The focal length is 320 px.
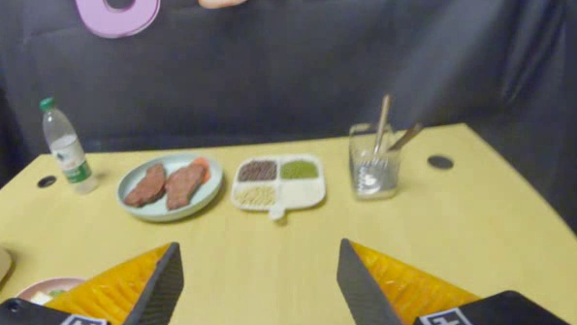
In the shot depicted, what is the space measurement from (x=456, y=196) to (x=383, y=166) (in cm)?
15.3

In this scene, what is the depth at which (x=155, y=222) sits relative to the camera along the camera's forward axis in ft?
1.665

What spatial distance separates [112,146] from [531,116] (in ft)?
3.542

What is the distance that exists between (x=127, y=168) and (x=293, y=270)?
1.566ft

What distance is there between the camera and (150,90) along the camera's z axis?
0.701 metres

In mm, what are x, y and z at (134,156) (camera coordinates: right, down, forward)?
(-376, -9, 715)

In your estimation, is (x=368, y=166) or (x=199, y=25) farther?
(x=199, y=25)

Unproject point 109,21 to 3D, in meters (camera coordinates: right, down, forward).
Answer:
(-0.421, -0.371, 0.591)

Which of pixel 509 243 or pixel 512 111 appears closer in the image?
pixel 509 243

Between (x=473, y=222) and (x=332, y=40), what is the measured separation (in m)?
0.490

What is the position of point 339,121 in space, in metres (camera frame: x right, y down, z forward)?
(0.123, -0.109, 0.746)

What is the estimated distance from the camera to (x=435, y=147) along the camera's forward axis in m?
0.618

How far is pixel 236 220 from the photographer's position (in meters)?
0.511

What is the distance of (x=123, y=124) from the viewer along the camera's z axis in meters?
0.759

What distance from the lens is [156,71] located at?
0.668m

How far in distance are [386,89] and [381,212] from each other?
35.3cm

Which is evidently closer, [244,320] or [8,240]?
[244,320]

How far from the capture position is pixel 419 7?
56.0 centimetres

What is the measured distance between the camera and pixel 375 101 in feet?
2.334

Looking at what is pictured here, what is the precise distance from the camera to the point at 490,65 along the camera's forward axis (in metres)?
0.600

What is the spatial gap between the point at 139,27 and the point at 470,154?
31.26 inches

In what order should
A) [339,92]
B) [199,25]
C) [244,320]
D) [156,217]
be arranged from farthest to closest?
1. [339,92]
2. [199,25]
3. [156,217]
4. [244,320]

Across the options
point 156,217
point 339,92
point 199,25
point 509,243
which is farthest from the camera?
point 339,92
